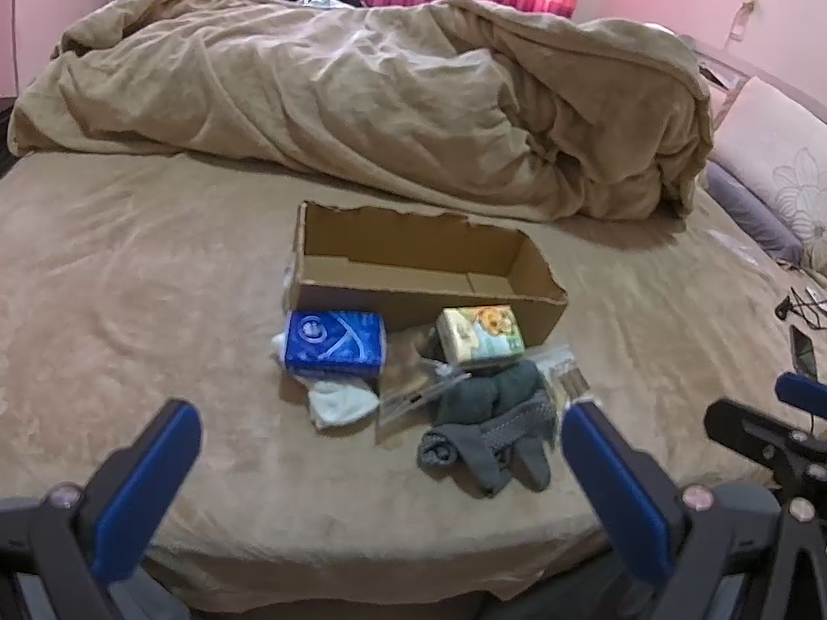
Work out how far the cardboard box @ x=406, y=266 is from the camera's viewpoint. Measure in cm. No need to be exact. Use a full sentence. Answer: The z-distance from the camera to the cardboard box @ x=406, y=266 is 48 cm.
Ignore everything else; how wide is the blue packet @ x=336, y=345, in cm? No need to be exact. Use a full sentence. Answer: To fit around the blue packet @ x=336, y=345, the fingers should spread 7 cm.
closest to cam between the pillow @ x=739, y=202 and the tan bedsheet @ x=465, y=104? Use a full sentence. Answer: Comparing the pillow @ x=739, y=202 and the tan bedsheet @ x=465, y=104, the smaller distance from the camera belongs to the tan bedsheet.
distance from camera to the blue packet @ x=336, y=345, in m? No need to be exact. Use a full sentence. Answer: From the viewpoint of this photo, the blue packet @ x=336, y=345 is 0.32 m away.
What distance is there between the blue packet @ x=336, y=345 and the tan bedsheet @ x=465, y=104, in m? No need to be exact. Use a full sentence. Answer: The segment joining the blue packet @ x=336, y=345 and the tan bedsheet @ x=465, y=104 has a length of 0.40 m.
